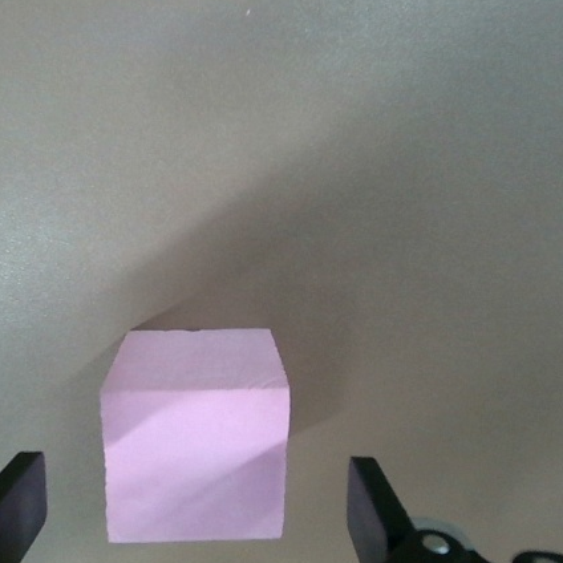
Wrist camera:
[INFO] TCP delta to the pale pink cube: left: 0.2 cm, up: 1.3 cm, forward: 1.0 cm
